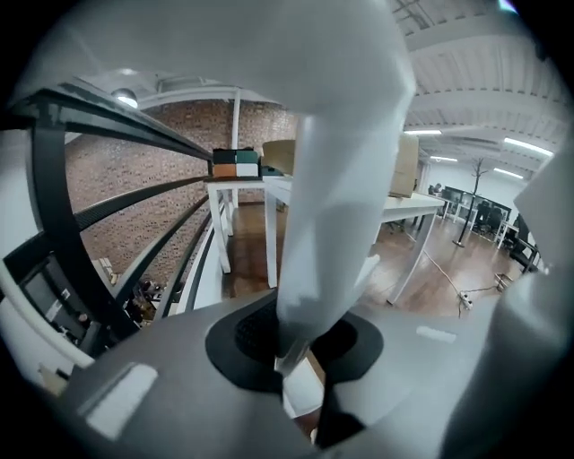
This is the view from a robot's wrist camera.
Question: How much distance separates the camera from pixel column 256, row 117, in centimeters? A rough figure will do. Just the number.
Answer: 256

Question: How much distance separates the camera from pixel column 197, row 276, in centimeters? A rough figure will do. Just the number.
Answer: 72

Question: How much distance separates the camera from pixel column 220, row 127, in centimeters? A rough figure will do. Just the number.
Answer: 238

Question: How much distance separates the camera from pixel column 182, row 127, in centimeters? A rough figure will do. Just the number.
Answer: 204

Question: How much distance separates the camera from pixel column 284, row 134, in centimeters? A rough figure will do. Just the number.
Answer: 293

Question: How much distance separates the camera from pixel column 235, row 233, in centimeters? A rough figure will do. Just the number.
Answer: 179

